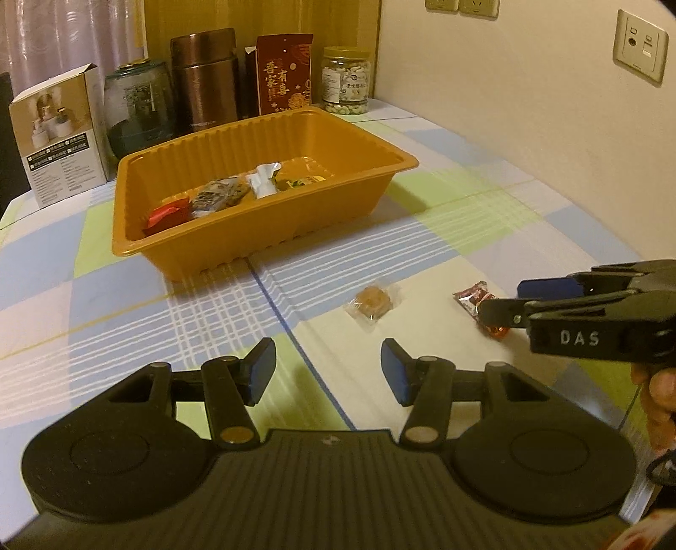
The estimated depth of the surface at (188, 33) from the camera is 40.3 centimeters.
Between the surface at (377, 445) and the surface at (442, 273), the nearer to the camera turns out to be the surface at (377, 445).
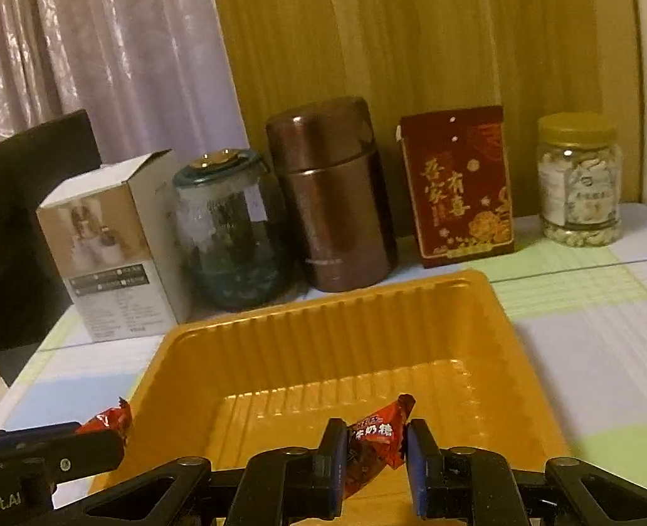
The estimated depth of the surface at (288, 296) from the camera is 52.9 centimeters.
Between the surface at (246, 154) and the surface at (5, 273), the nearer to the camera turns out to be the surface at (246, 154).
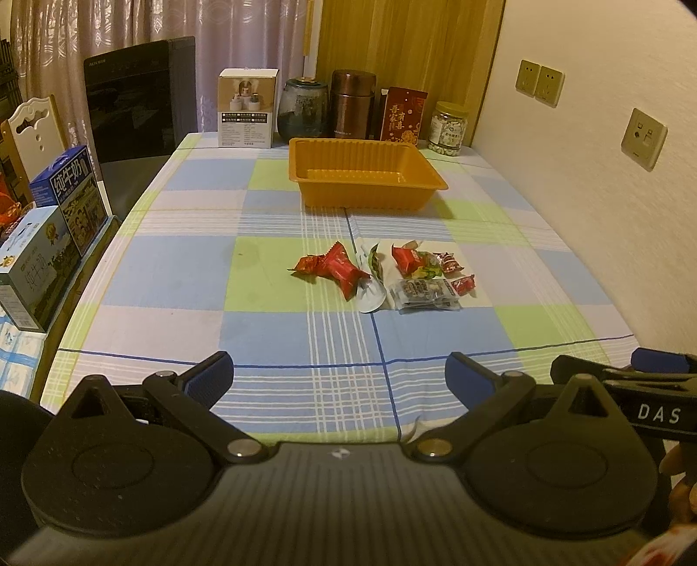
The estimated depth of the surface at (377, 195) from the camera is 54.4 centimeters.
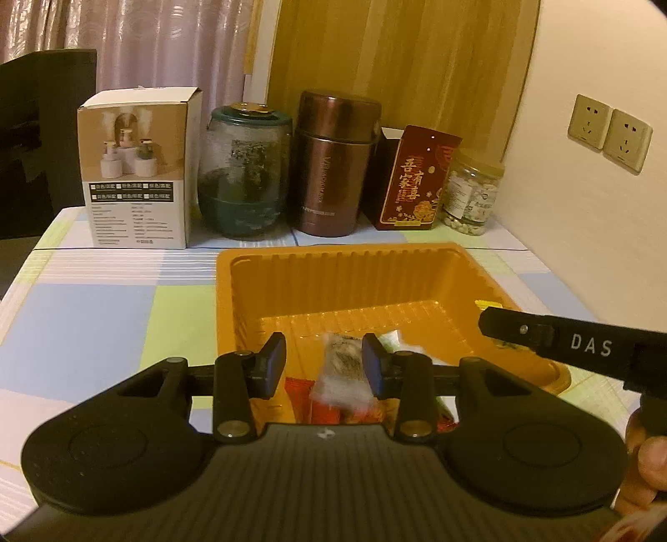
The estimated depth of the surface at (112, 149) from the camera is 26.4 centimeters.
